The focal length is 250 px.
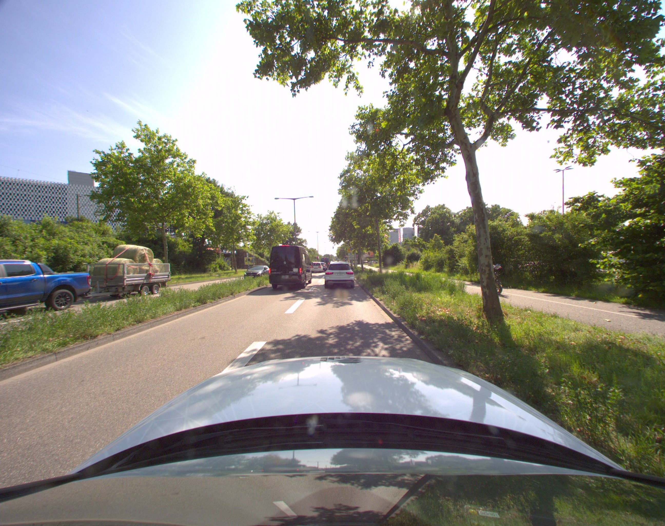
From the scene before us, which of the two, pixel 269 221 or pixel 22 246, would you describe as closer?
pixel 22 246

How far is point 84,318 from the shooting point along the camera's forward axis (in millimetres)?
4888

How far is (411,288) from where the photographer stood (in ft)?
38.4

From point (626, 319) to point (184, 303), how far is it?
1190cm

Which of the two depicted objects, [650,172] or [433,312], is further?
[650,172]

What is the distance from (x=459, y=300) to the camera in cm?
824

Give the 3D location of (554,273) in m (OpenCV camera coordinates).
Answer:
(11.02, 0.61, 12.62)

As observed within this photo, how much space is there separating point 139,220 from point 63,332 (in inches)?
702

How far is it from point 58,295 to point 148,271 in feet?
16.0

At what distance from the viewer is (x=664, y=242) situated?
6920 mm

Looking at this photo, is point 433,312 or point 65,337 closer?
point 65,337

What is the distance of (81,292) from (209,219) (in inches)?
504

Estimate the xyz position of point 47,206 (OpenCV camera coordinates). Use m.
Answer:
(-91.21, -17.02, 78.42)

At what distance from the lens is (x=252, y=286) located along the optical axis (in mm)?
14213

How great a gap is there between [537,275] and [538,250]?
193 cm

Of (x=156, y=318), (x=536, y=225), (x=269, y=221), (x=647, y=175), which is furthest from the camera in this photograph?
(x=269, y=221)

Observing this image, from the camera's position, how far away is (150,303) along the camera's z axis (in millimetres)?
7163

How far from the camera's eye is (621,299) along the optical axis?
27.2ft

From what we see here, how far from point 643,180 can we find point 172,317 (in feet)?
47.0

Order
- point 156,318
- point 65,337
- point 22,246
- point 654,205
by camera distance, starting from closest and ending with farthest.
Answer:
point 65,337 → point 156,318 → point 654,205 → point 22,246

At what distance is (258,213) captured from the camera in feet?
165

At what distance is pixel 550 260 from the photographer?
11859 mm

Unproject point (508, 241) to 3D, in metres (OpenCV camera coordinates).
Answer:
(10.17, -1.16, 14.75)
